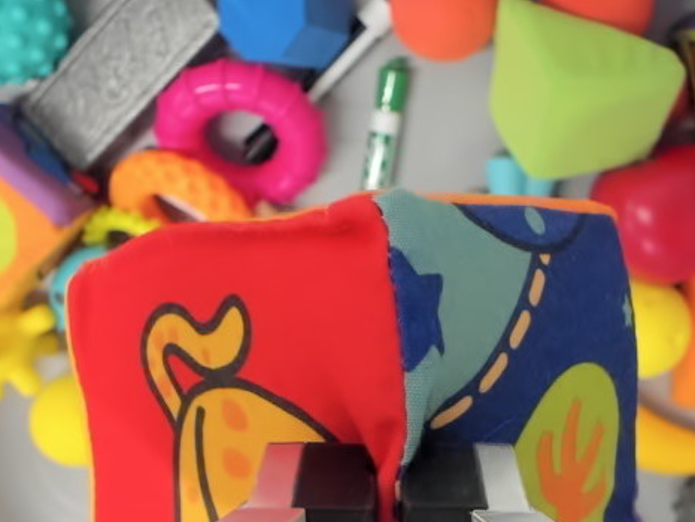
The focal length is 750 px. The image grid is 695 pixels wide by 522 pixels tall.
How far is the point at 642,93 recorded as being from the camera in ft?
1.176

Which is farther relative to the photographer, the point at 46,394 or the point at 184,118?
the point at 46,394

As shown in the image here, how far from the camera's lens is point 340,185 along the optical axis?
1.539ft

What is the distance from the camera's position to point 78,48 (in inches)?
17.34

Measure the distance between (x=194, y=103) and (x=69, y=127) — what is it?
0.300ft

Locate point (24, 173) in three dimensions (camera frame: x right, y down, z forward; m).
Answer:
(-0.173, -0.047, 0.421)

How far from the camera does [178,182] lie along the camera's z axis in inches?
16.49

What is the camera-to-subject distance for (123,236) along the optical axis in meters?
0.477

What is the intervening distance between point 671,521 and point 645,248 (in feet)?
0.754

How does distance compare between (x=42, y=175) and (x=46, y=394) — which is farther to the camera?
(x=46, y=394)

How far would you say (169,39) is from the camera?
41.7cm

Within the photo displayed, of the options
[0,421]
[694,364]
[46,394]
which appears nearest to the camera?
[694,364]

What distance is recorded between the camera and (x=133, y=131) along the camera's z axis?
44.6 centimetres

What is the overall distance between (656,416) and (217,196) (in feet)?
1.027

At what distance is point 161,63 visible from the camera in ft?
1.379

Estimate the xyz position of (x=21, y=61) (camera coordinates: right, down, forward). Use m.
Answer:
(-0.178, -0.109, 0.431)

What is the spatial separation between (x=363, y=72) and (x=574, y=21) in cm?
12.9

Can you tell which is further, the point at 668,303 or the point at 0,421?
the point at 0,421

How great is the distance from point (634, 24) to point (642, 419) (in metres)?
0.246

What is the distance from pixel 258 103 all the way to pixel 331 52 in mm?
54

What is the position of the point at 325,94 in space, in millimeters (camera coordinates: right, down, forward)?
(-13, -99, 452)

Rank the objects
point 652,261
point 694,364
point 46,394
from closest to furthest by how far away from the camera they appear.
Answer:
point 652,261 < point 694,364 < point 46,394

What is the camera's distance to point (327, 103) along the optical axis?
1.490 ft
